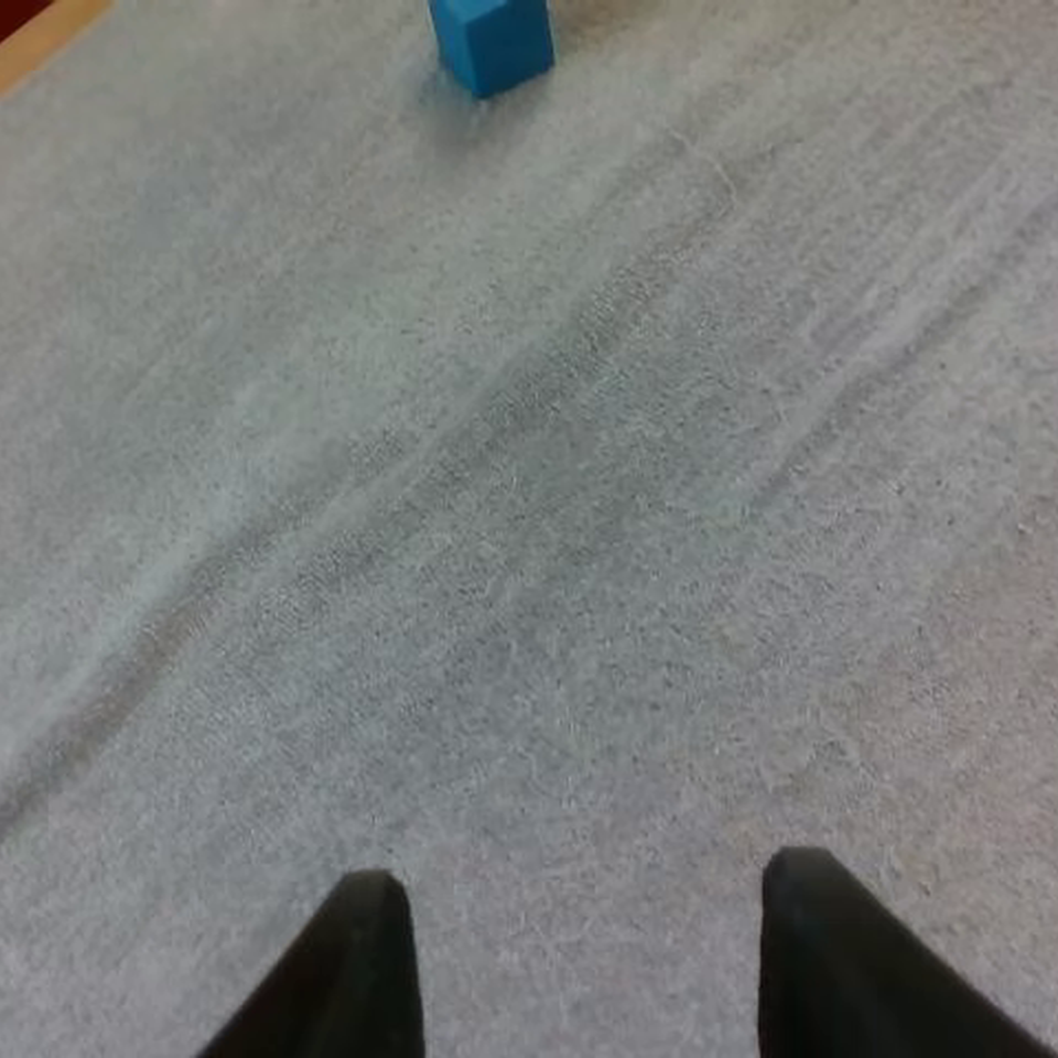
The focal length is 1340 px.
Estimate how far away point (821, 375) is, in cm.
48.6
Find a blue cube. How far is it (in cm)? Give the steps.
Position in the image: (497, 42)
Opposite edges: (439, 49), (552, 49)
Apparent size = 552 - 439 = 113 px
True size: about 4.9 cm
Distance from the camera = focal length * true size / apparent size = 1340 * 4.9 / 113 = 58.1 cm
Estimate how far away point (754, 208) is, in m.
0.531
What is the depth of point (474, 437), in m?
0.497
